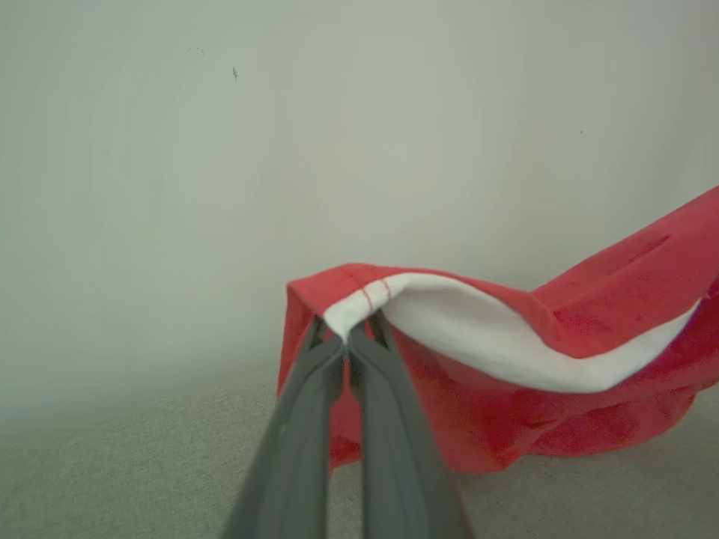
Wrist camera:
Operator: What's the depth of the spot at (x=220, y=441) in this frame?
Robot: 21.8 cm
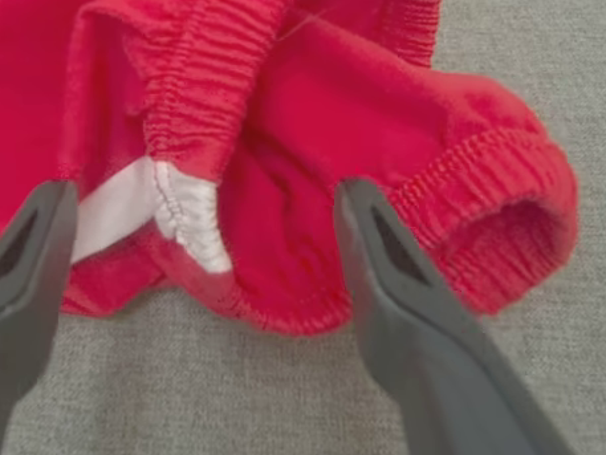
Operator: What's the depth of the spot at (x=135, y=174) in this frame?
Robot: 13.4 cm
